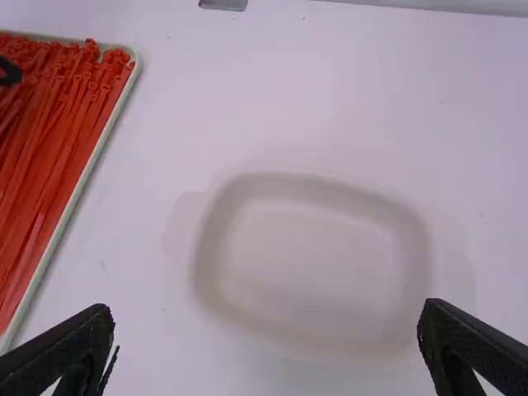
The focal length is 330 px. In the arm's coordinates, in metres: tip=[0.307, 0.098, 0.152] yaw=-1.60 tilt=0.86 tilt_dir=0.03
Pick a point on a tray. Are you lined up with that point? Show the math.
Tray: at (17, 322)
Spot straight below the gripper: (285, 333)
Error right in the image ≈ -0.235 m
Error up in the image ≈ 0.010 m
Image right, in the arm's axes = (cos(yaw), sin(yaw)) = (cos(-1.60), sin(-1.60)) = (-0.029, -1.000)
Image up, in the arm's axes = (-sin(yaw), cos(yaw)) = (1.000, -0.029)
Move = error right · image right + error up · image up = -0.235 · (-0.029, -1.000) + 0.010 · (1.000, -0.029) = (0.017, 0.235) m
Target = tip + move = (0.307, 0.098) + (0.017, 0.235) = (0.324, 0.333) m
Distance to move = √(0.017² + 0.235²) = 0.236 m
Lined up (within 0.02 m)? 0.236 ≥ 0.02, so no
